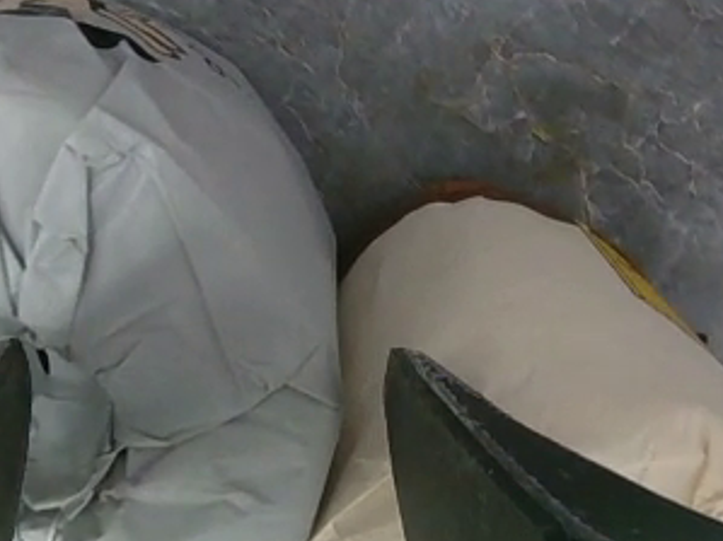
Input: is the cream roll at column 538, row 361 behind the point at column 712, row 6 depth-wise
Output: no
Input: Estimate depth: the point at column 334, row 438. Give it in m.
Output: It's roughly 0.154 m from the lens.
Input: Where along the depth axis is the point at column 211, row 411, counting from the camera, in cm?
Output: Looks like 14.0 cm.
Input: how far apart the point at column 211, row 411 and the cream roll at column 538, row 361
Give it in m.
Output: That's roughly 0.056 m.
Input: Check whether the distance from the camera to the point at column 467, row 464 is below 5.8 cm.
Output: no
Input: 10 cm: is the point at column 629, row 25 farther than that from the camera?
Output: yes
